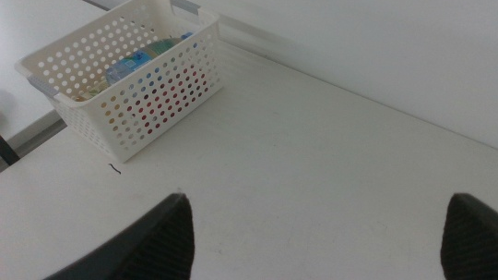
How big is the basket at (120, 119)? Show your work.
Real size ≈ 27.4 cm
Opposite edges: (63, 117), (206, 11)
Size in pixels = √((206 − 63)² + (117 − 11)²) = 178 px
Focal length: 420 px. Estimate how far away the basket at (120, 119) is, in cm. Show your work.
Distance = focal length × real size ÷ size in pixels = 420 × 27.4 ÷ 178 = 64.7 cm
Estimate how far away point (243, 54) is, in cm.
85.1
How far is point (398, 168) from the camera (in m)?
0.620
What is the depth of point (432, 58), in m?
0.606
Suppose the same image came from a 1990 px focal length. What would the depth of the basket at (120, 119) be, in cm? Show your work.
Distance = focal length × real size ÷ size in pixels = 1990 × 27.4 ÷ 178 = 306.3 cm
